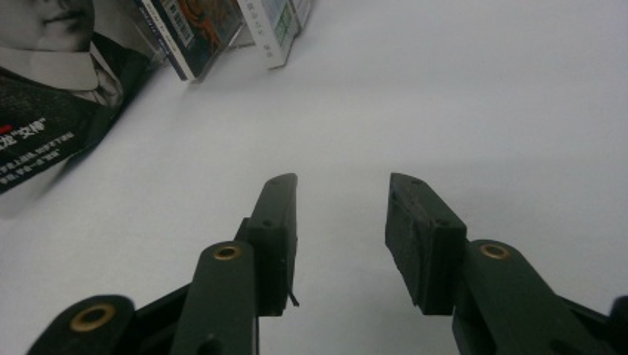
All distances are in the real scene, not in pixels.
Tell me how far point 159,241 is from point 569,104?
0.730ft

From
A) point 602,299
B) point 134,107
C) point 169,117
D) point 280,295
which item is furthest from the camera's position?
point 134,107

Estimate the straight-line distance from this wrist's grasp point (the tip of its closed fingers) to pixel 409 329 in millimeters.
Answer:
53

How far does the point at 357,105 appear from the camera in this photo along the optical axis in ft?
0.650

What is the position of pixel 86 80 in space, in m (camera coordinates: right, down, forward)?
(-0.193, -0.083, 0.272)

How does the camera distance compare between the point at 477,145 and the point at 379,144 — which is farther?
the point at 379,144

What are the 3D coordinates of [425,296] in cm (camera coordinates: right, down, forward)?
(2.6, 2.8, 7.5)

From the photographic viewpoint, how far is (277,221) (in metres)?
0.075

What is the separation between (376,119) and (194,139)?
0.135 m

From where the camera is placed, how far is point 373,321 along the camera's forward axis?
0.389ft

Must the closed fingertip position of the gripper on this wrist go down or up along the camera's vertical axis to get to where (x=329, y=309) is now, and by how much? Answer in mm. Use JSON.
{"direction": "down", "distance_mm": 45}

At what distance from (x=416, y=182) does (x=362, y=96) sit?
0.120 metres

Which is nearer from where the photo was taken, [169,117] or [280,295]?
[280,295]

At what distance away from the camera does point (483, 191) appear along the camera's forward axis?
0.136m

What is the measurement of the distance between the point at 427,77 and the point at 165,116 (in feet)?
0.694

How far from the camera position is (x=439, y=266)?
7.3cm

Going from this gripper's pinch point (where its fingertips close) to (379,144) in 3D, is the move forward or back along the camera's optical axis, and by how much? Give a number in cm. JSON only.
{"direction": "forward", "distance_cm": 6.0}

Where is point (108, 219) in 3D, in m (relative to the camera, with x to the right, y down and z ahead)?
(-0.136, 0.028, 0.212)

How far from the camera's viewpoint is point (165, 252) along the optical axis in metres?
0.178

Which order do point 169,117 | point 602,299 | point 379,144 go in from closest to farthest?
1. point 602,299
2. point 379,144
3. point 169,117

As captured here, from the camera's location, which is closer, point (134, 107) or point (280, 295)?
point (280, 295)

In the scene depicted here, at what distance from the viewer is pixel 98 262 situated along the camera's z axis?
0.625ft

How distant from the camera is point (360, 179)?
16.1cm

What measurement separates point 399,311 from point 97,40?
12.55 inches

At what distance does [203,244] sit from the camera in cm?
17.2

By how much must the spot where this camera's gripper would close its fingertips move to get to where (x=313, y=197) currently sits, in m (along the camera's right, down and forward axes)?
(-0.009, 0.003, 0.052)
